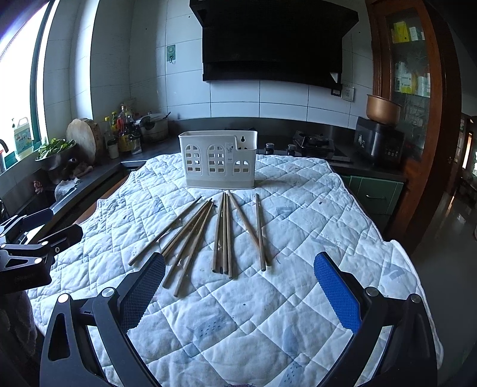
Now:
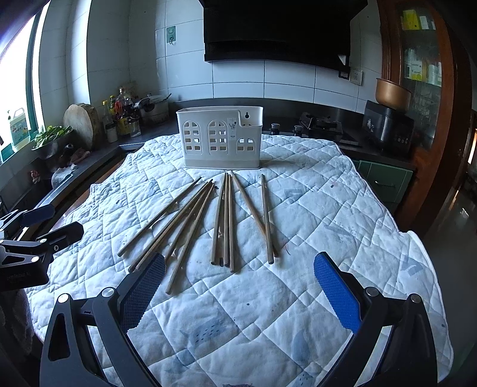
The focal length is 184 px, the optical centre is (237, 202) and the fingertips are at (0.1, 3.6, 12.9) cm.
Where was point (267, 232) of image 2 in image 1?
[260, 244]
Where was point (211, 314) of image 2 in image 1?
[213, 313]
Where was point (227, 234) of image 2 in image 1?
[225, 246]
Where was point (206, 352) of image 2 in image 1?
[209, 345]
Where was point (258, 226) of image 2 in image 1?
[253, 239]
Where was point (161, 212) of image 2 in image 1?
[166, 227]
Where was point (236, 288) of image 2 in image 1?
[234, 291]
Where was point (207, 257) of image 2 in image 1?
[209, 265]
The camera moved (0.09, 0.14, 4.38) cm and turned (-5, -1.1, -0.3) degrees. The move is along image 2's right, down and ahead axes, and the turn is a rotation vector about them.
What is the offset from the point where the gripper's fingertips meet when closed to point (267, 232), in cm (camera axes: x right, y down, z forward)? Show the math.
Match in image 1: (260, 244)
Lens distortion: small
Without the rotation = (260, 244) rotated by (5, 1.1, 0.3) degrees = (263, 228)
Disparity in x = 263 - 267 = -4 px, too small to triangulate
Depth ≈ 26.2 cm
Right of the camera = (x - centre x) * depth / focal length = (267 - 237) * 26.2 / 184 = 4.3 cm
Down from the camera = (y - centre y) * depth / focal length = (232 - 202) * 26.2 / 184 = 4.3 cm
Offset = (right, down, depth) - fingertips = (4.3, 4.3, 26.2) - (0.1, 3.6, 12.9) = (4.2, 0.7, 13.3) cm
Between the fingers? no
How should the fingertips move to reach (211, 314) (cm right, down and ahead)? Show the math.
Match in image 1: (213, 313)
Lens distortion: noticeable, but triangulation still works here
Without the rotation = (213, 313) rotated by (5, 1.1, 0.3) degrees = (217, 292)
Disparity in y = 292 - 314 = -22 px
Pixels from centre = 292 - 202 = 90 px
Depth = (focal length * move down - pixels from centre * move ahead) / disparity = (184 * 0.14 - 90 * 4.38) / (-22) = (25.76 - 394.2) / (-22) = -368.44 / (-22) = 16.7 cm
Right of the camera ≈ -2.7 cm
Down from the camera ≈ 11.8 cm
Offset = (right, down, depth) - fingertips = (-2.7, 11.8, 16.7) - (0.1, 3.6, 12.9) = (-2.8, 8.2, 3.8) cm
Between the fingers? no
